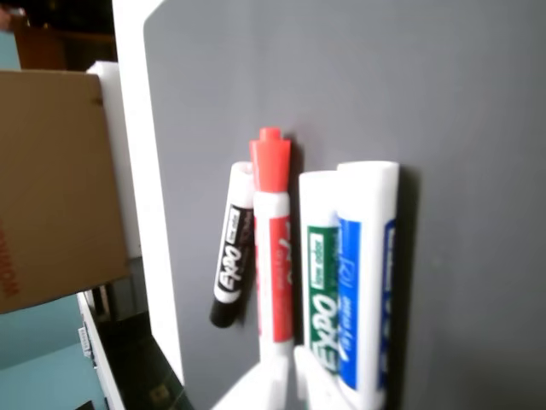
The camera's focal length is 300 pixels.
Seen from the camera, of the black marker located at column 233, row 256 and the red marker located at column 271, row 247 the further one is the black marker.
Point column 465, row 292 sits 9 centimetres from the camera.
Measured point to point, the red marker located at column 271, row 247 and the black marker located at column 233, row 256 are 4 centimetres apart.
From the lens, point column 473, row 377 is about 9 centimetres away.
In camera coordinates, point column 230, row 25 has a depth of 16 centimetres.
